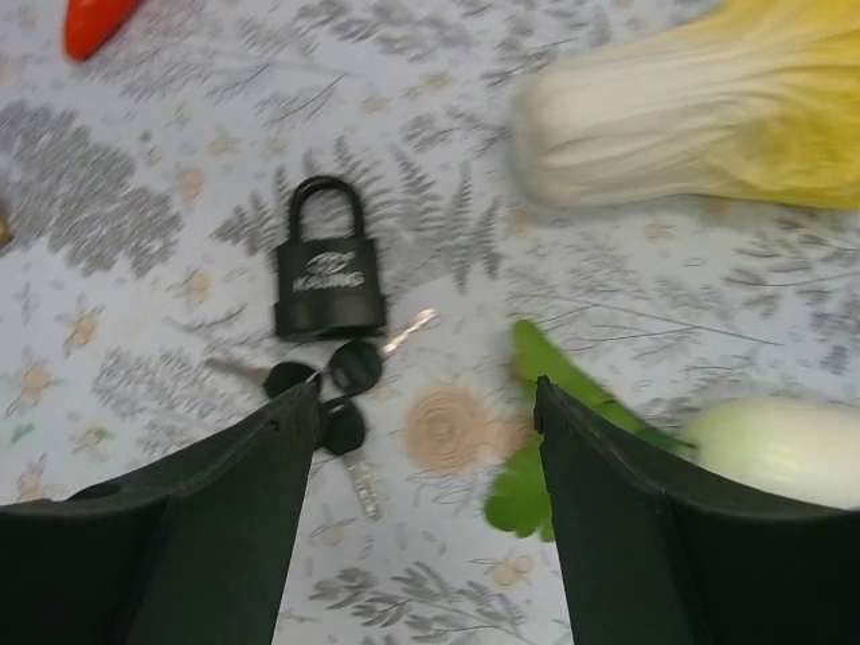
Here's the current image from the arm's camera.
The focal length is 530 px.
[request] If you slide a card upward over the picture from the bottom, which of the green leaf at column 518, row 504 or the black padlock disappears later?
a. the green leaf b. the black padlock
[reply] b
[request] If the centre marker had to be moved to sit on the key blade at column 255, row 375, should the marker go right or left?
a. left b. right
[reply] a
[request] To narrow the gap between the black padlock and the green leaf by nudging only the green leaf, which side of the green leaf do you touch, left or right, in the camera's view?
a. left b. right
[reply] b
[request] Does hugging the right side of the frame give less or more clearance from the key blade than hugging the left side?
a. less b. more
[reply] b
[request] If the gripper were directly over the black padlock but should be over the green leaf, which way should it shift to correct the error, left or right?
a. right b. left
[reply] a
